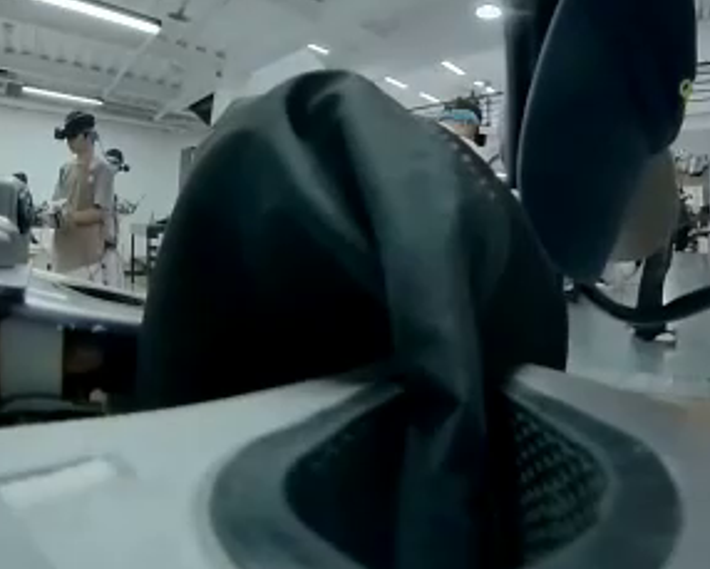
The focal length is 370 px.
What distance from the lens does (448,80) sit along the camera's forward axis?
3.886 meters

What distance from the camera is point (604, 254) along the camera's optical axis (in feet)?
0.512

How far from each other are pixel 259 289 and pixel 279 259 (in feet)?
0.040

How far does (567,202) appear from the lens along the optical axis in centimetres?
13.5

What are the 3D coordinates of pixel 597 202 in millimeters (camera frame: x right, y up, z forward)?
(103, 31, 136)

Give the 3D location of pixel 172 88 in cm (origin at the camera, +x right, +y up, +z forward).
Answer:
(-242.6, 227.5, 426.9)

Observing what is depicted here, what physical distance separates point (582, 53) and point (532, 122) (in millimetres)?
35

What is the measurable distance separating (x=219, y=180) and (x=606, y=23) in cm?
15.2

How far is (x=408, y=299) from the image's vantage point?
3.79 inches

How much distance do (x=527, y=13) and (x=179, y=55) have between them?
473.4 centimetres

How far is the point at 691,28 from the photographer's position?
85 mm

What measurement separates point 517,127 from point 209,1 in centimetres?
359.5

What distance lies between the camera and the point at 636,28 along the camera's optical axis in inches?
3.68

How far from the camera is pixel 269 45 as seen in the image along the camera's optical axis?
3.292 metres

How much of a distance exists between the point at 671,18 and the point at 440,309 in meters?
0.145

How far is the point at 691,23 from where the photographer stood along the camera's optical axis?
0.084 m

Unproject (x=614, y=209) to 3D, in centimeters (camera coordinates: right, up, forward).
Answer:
(11.7, 2.8, 14.2)

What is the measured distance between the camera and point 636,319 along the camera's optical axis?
7.26 inches
